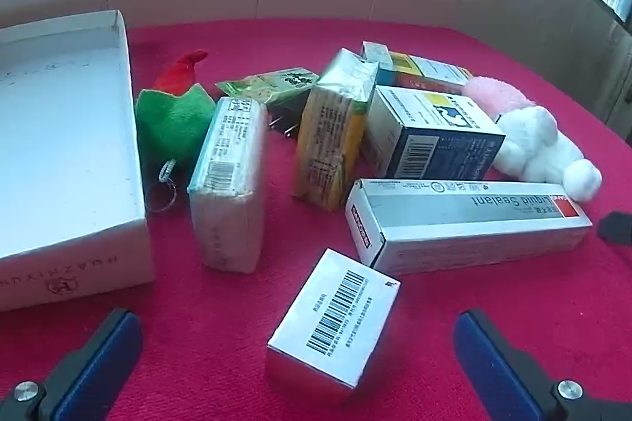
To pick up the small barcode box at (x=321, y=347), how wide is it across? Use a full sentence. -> From the image, the width of the small barcode box at (x=321, y=347) is estimated at 3.4 centimeters.
